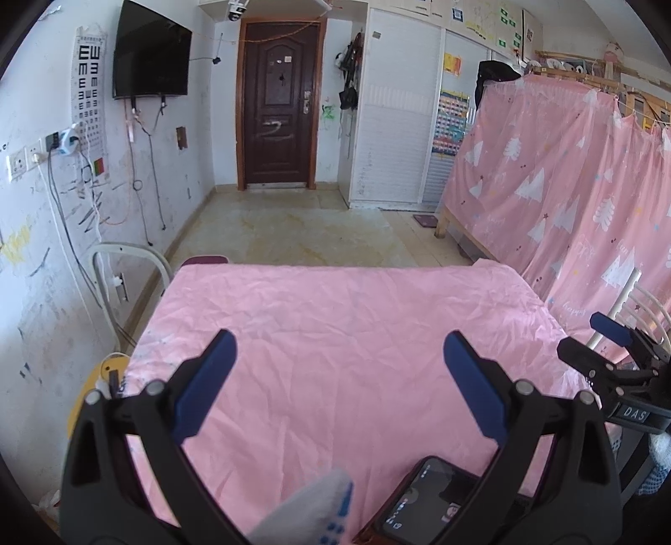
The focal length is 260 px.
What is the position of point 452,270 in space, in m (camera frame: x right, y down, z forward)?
(0.186, 0.009, 0.398)

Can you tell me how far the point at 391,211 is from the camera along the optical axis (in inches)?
101.07

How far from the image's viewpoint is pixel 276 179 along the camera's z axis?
9.261 ft

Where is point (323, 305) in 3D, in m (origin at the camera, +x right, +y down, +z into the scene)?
(-0.020, 0.049, 0.314)

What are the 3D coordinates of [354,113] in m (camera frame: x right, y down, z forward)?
(0.137, -1.382, 2.067)

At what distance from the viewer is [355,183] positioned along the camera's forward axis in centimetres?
240.5

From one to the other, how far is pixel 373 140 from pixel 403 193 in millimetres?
646

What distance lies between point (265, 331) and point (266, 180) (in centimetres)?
284.8

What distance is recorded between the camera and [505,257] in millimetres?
1392

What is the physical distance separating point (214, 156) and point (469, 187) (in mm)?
2563

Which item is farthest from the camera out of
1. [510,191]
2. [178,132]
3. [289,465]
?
[178,132]

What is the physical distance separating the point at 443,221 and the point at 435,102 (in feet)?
3.888

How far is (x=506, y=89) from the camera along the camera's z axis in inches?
49.34

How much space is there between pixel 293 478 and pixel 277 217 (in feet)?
7.363

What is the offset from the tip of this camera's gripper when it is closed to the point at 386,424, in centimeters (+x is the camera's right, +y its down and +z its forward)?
(4.2, 10.4, 6.2)

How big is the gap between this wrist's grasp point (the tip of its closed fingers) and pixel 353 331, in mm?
159

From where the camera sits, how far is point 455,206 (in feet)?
6.119

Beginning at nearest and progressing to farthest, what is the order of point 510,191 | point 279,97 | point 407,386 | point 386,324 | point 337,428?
point 337,428 < point 407,386 < point 386,324 < point 510,191 < point 279,97

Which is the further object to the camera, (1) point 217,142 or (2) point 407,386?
(1) point 217,142

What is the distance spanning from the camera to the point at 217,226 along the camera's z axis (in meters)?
2.038

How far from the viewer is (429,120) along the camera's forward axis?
2.100 m

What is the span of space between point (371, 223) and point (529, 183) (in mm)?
1402

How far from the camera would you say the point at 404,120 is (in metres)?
2.074

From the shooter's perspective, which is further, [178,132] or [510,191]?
[178,132]

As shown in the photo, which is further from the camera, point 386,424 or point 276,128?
point 276,128

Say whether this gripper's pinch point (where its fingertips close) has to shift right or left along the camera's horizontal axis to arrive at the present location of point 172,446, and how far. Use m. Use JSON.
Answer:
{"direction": "left", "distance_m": 0.040}

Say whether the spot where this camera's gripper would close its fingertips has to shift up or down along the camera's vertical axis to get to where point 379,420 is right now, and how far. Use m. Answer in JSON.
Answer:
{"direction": "down", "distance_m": 0.101}
